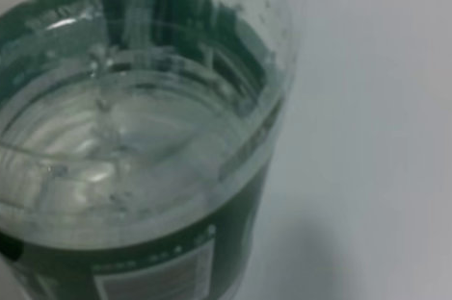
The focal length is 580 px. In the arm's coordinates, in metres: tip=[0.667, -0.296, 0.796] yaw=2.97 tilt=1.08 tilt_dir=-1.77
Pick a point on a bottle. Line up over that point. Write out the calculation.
Bottle: at (143, 263)
Spot straight below the gripper: (229, 267)
Gap right in the picture ≈ -0.016 m
Gap up in the picture ≈ -0.011 m
Picture right, in the arm's axes = (cos(yaw), sin(yaw)) = (cos(2.97), sin(2.97)) = (-0.985, 0.171)
Picture up, in the arm's axes = (-sin(yaw), cos(yaw)) = (-0.171, -0.985)
Move = gap right * picture right + gap up * picture up = -0.016 * (-0.985, 0.171) + (-0.011) * (-0.171, -0.985) = (0.018, 0.008) m
Goal = tip + move = (0.667, -0.296) + (0.018, 0.008) = (0.685, -0.288) m
Length of the move = sqrt(0.018^2 + 0.008^2) = 0.01970 m
Already lined up (within 0.02 m)? 0.01970 < 0.02, so yes
